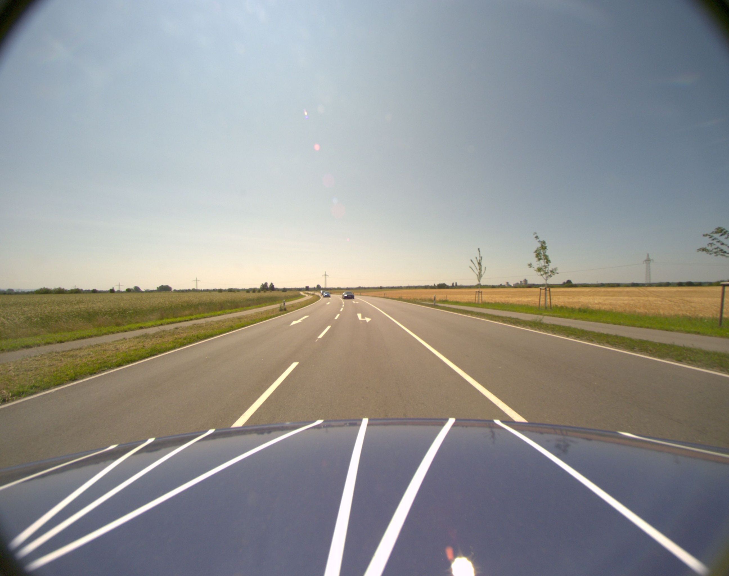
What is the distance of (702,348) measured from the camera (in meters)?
7.35

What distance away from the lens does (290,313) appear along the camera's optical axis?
20561 mm

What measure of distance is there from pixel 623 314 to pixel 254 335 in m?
22.5

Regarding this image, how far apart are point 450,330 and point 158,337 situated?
39.7 ft

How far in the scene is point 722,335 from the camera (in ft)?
29.9

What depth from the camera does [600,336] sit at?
907cm

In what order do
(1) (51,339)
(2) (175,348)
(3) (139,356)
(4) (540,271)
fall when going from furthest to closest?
(4) (540,271), (1) (51,339), (2) (175,348), (3) (139,356)

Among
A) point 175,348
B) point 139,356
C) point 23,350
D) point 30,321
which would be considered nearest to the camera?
point 139,356

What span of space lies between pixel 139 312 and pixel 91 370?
13.8 metres

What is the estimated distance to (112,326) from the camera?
14.5 m

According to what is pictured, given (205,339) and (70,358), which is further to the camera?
(205,339)

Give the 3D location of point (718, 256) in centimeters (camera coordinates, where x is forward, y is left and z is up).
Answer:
(998, -1374, 135)

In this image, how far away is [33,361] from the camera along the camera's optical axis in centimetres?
730

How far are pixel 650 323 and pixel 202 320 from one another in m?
26.4

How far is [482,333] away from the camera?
932cm

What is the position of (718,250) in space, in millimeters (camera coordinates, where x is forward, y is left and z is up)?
(9786, -13485, 1529)

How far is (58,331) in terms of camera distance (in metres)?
12.1

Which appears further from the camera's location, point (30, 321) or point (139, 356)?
point (30, 321)

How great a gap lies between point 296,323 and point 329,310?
7.92 meters

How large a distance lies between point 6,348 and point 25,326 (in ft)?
10.6

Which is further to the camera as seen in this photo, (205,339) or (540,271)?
(540,271)

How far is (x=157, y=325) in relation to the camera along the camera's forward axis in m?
15.1

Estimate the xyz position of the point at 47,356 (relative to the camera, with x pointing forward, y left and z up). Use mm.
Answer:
(7636, 9506, -1965)
